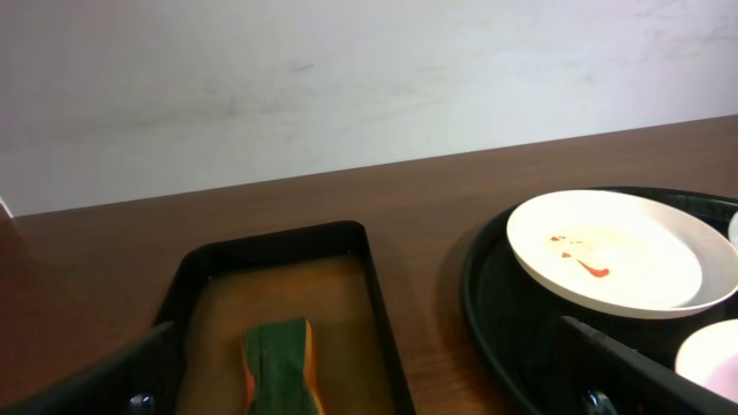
Of the two upright gridlines in a rule-of-thirds overlay, which one, left or right, is more distant from the plate at (x=616, y=251)?
(a) left
(b) right
(a) left
Would the left arm have the shorter reach to the round tray at (x=513, y=310), if arms stood at the photo's left and right edges?
(a) no
(b) yes
(a) no
